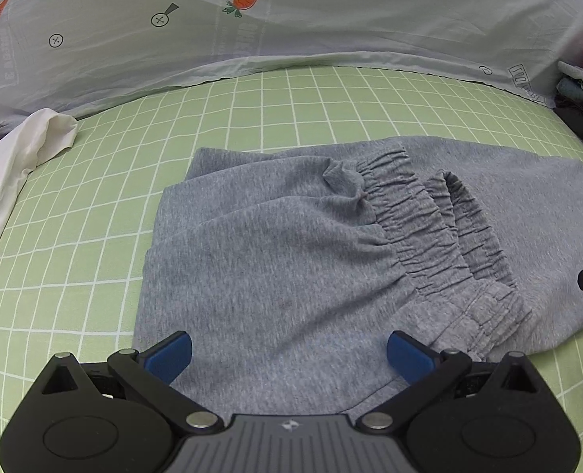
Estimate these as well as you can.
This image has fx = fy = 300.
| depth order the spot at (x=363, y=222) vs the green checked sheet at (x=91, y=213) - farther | the green checked sheet at (x=91, y=213) |
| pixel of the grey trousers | (x=273, y=260) |
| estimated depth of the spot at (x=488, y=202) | 9.2 inches |
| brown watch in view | no |
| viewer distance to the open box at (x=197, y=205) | not in view |
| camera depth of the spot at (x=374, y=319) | 6.9 inches |
